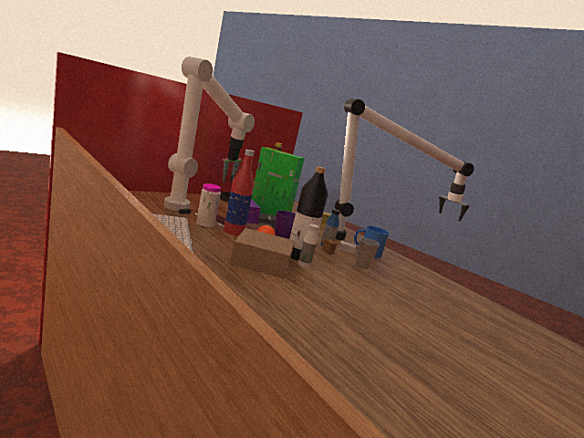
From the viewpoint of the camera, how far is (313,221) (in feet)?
4.042

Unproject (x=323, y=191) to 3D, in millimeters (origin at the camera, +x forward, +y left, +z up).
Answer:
(1217, -100, 89)

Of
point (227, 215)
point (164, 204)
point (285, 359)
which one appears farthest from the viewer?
point (164, 204)

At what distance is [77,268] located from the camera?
1099mm

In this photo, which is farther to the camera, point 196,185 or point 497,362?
point 196,185

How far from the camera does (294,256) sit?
126.6cm

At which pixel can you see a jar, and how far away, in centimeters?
[208, 205], 133.7 centimeters

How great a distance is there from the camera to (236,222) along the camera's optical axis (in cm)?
134.6

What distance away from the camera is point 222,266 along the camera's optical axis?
1084 millimetres

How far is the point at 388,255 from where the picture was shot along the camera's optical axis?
155.9 cm

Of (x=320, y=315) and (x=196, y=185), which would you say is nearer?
(x=320, y=315)

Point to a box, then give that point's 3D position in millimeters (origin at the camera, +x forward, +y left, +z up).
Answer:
(262, 253), at (1093, 85, -98)

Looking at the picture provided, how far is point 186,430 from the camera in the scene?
55.6 centimetres

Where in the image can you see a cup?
(366, 253)

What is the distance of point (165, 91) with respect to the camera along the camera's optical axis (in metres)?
1.608

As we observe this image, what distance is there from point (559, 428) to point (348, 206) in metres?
0.989

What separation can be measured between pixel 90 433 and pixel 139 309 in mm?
518

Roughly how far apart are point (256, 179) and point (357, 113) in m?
0.506

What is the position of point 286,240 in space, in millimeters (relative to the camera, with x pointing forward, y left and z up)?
(1206, 16, -68)

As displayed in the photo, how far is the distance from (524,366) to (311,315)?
53.6cm

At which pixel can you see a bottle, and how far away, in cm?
[331,226], 143.6 cm
